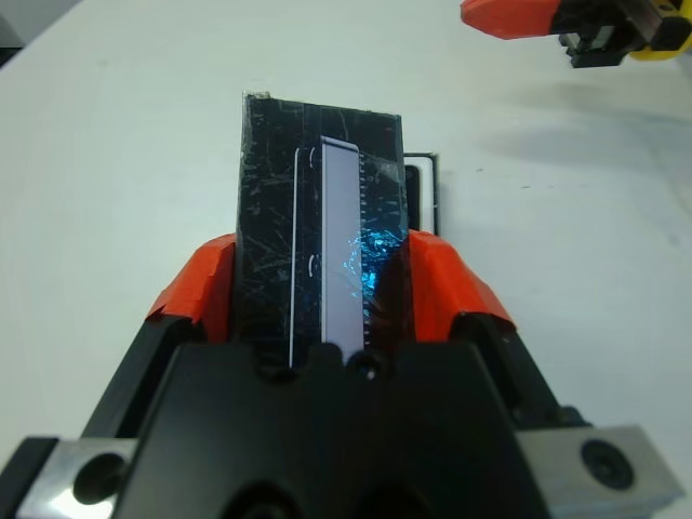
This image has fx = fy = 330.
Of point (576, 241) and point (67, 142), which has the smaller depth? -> point (576, 241)
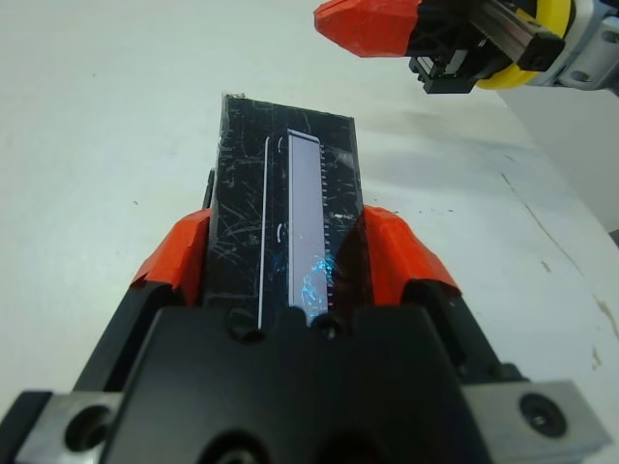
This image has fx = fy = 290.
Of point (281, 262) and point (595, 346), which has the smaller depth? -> point (281, 262)
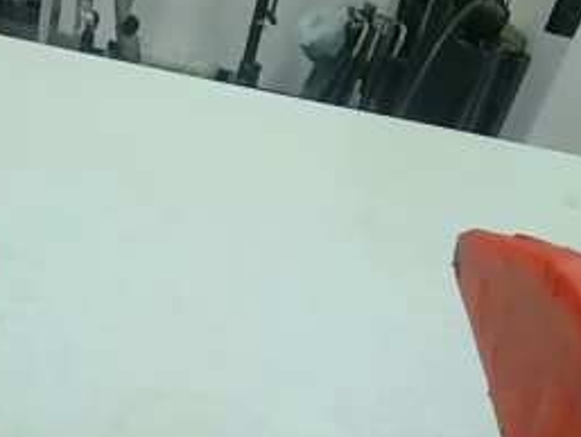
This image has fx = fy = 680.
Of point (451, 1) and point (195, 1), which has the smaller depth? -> point (451, 1)
